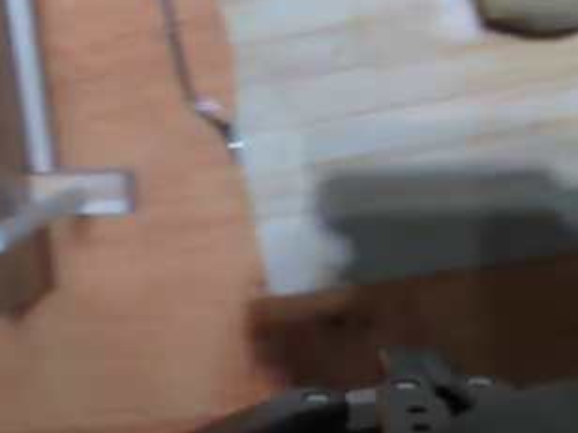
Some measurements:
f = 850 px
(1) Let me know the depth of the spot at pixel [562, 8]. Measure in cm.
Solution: approx. 30 centimeters
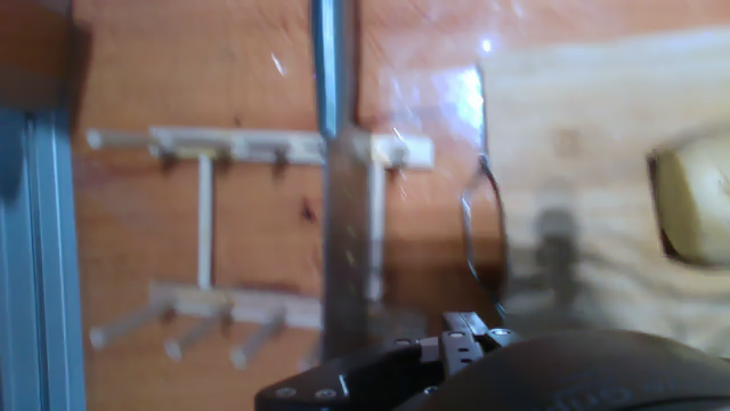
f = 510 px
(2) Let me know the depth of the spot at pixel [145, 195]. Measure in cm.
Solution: approx. 41 centimeters
